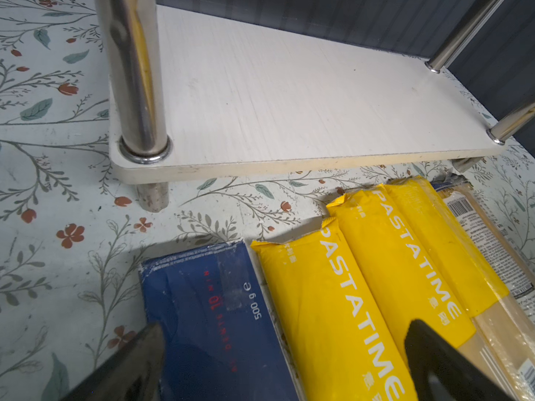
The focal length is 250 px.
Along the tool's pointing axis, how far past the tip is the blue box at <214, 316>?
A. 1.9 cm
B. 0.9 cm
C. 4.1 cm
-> C.
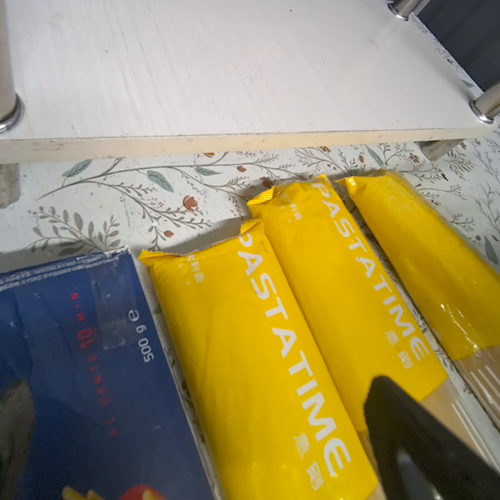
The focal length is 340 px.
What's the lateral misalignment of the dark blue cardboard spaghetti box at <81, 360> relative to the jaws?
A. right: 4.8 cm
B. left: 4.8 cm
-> B.
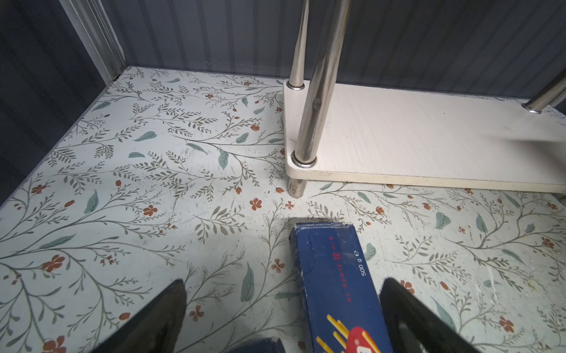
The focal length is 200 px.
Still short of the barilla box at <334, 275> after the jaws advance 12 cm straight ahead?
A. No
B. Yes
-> A.
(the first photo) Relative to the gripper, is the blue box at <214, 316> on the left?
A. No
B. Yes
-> B.
